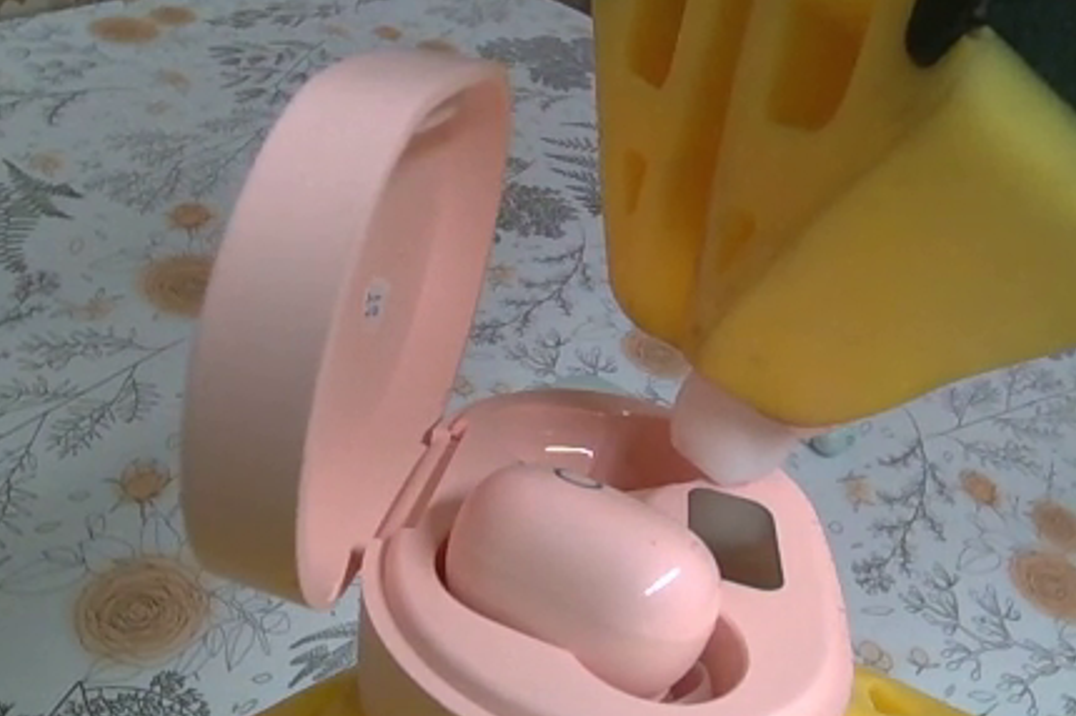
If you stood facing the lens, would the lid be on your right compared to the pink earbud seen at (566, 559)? Yes.
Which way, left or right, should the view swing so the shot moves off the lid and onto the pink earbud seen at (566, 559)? Right.
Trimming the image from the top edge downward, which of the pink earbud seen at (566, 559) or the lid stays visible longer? The pink earbud.
